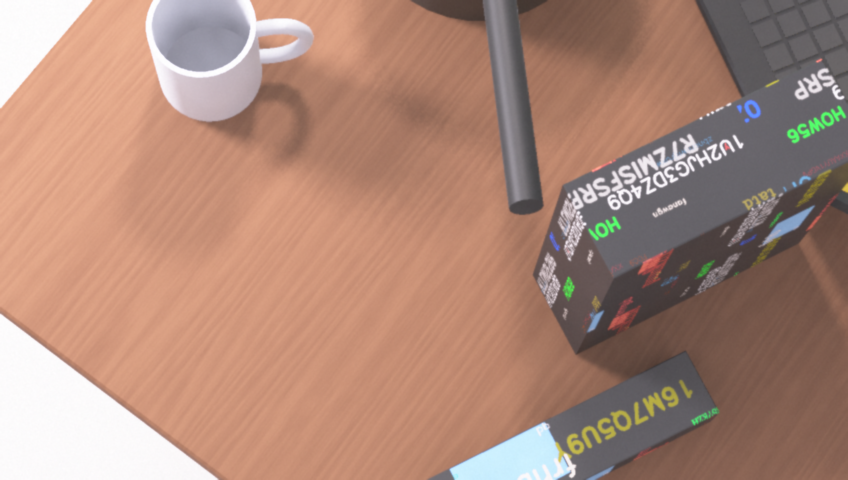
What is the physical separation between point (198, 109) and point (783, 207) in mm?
404

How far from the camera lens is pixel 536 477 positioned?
1.320 meters

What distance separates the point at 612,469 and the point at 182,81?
0.376 m

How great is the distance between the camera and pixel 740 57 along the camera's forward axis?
4.672 feet

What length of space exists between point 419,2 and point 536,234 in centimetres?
18.2

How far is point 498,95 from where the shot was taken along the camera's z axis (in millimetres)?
1312

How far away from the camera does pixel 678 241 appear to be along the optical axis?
1178 millimetres

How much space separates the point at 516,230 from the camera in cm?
140.0

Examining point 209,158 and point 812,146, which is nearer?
point 812,146

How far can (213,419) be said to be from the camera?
1360mm

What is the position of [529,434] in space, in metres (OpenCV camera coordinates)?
(0.068, 0.125, 1.327)

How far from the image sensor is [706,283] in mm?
1366

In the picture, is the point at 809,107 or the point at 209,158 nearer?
the point at 809,107

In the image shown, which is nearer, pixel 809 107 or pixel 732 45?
pixel 809 107

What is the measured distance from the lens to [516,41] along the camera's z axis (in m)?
1.326

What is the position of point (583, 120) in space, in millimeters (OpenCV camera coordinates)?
(110, -82, 1421)

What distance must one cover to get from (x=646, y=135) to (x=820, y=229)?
0.134 metres
